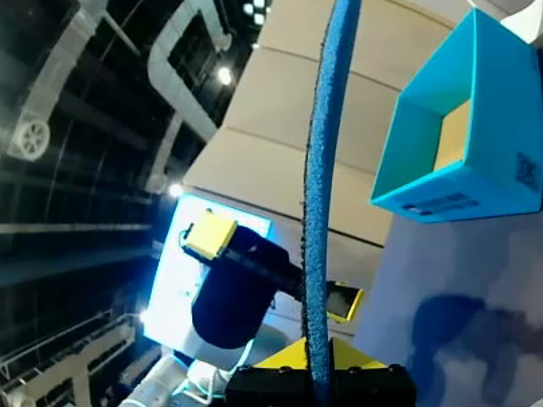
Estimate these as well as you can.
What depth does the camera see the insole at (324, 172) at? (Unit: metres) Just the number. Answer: 0.080
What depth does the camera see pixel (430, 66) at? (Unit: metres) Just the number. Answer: 0.464
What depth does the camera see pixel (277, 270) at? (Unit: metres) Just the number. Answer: 0.241
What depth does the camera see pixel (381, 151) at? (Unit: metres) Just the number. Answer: 2.174
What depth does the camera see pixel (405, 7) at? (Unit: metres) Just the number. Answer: 1.864
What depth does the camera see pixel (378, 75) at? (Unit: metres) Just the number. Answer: 2.145
